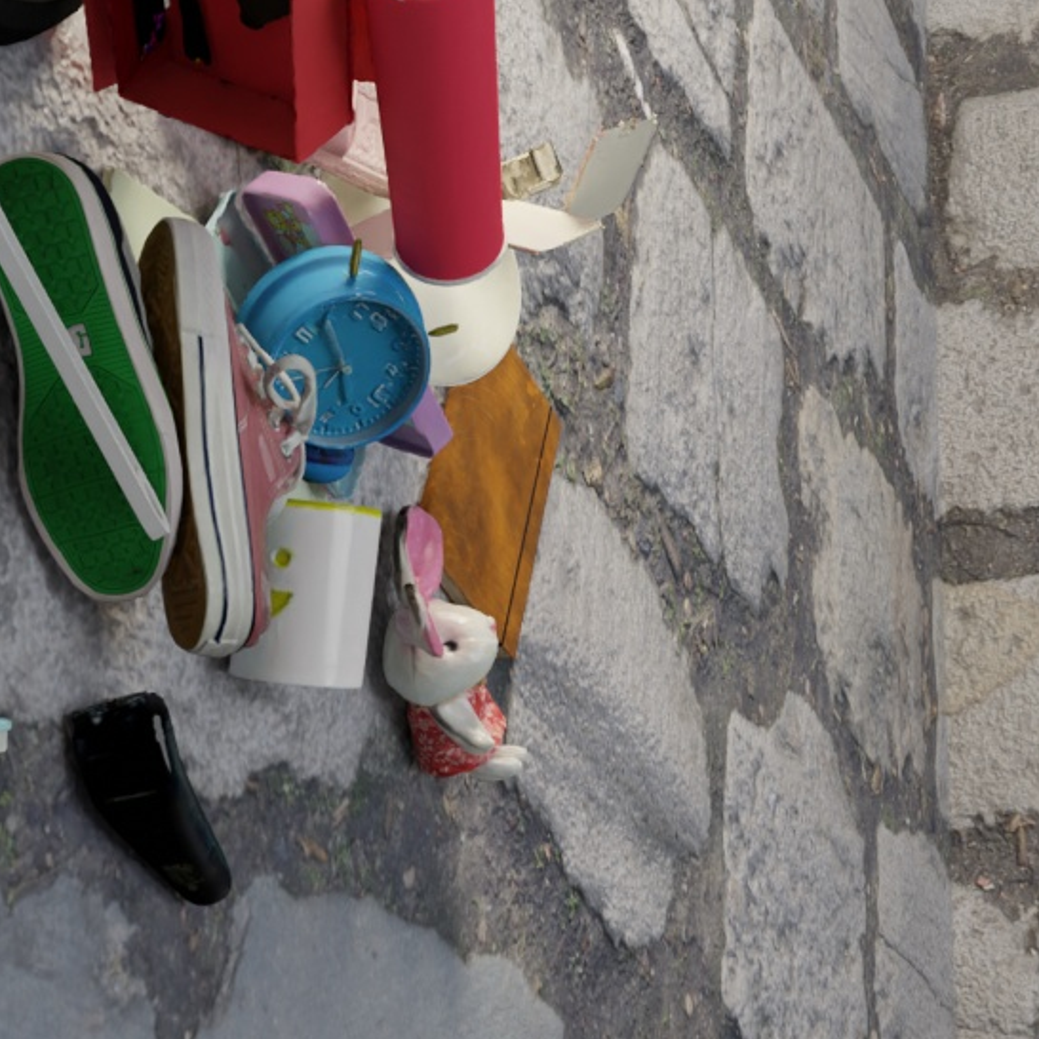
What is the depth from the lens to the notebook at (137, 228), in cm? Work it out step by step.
Opposite edges: (157, 192), (294, 483)
Real size across the line of sight ~ 19.6 cm
Size in the image = sqrt((294 - 157)**2 + (483 - 192)**2) = 322 px
Focal length ~ 1750 px
Distance = focal length * real size / size in the image = 1750 * 19.6 / 322 = 106.5 cm
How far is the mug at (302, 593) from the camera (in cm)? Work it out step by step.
Opposite edges: (320, 500), (295, 686)
Real size across the line of sight ~ 11.2 cm
Size in the image = sqrt((320 - 295)**2 + (686 - 500)**2) = 188 px
Distance = focal length * real size / size in the image = 1750 * 11.2 / 188 = 104.3 cm
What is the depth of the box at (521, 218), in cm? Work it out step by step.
Opposite edges: (336, 197), (656, 133)
Real size across the line of sight ~ 21.0 cm
Size in the image = sqrt((656 - 336)**2 + (197 - 133)**2) = 326 px
Distance = focal length * real size / size in the image = 1750 * 21.0 / 326 = 112.7 cm
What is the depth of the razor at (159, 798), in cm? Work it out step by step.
Opposite edges: (116, 697), (197, 905)
Real size across the line of sight ~ 12.0 cm
Size in the image = sqrt((197 - 116)**2 + (905 - 697)**2) = 223 px
Distance = focal length * real size / size in the image = 1750 * 12.0 / 223 = 94.2 cm
